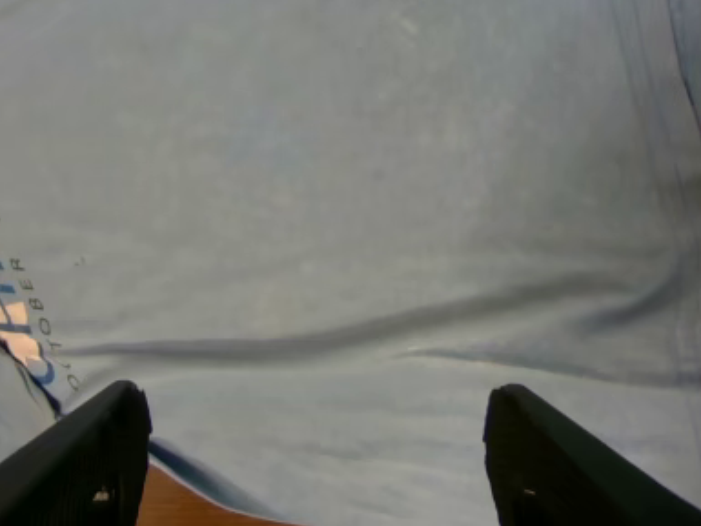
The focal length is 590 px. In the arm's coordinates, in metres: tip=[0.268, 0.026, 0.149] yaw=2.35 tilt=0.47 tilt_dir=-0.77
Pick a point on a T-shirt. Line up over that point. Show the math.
T-shirt: at (253, 139)
Spot straight below the gripper: (509, 133)
Offset right in the picture ≈ -0.116 m
Offset up in the picture ≈ -0.022 m
Picture right, in the arm's axes = (cos(yaw), sin(yaw)) = (cos(2.35), sin(2.35)) = (-0.703, 0.711)
Picture up, in the arm's axes = (-sin(yaw), cos(yaw)) = (-0.711, -0.703)
Move = offset right * picture right + offset up * picture up = -0.116 * (-0.703, 0.711) + (-0.022) * (-0.711, -0.703) = (0.097, -0.067) m
New position = tip + move = (0.268, 0.026) + (0.097, -0.067) = (0.365, -0.041) m
Length of the move = sqrt(0.097^2 + (-0.067)^2) = 0.118 m
Lined up to begin with (within 0.02 m)? 0.118 >= 0.02, so no
